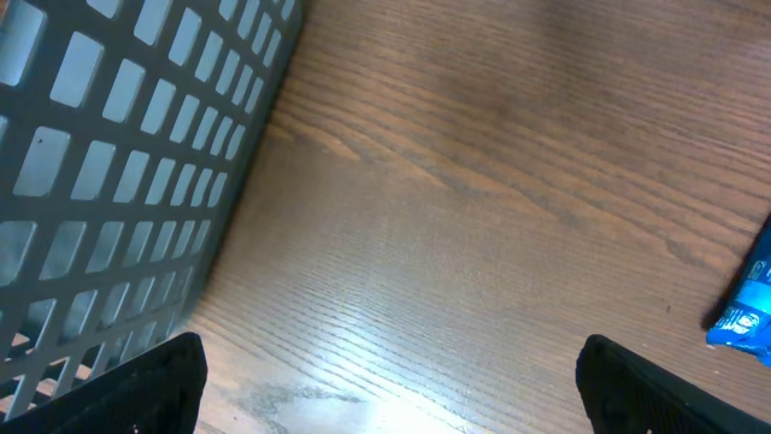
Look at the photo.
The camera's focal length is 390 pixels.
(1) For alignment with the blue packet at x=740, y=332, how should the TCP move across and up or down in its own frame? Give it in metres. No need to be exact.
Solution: Right by 0.24 metres and down by 0.11 metres.
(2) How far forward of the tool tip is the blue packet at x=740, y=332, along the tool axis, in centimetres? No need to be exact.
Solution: Approximately 13 centimetres.
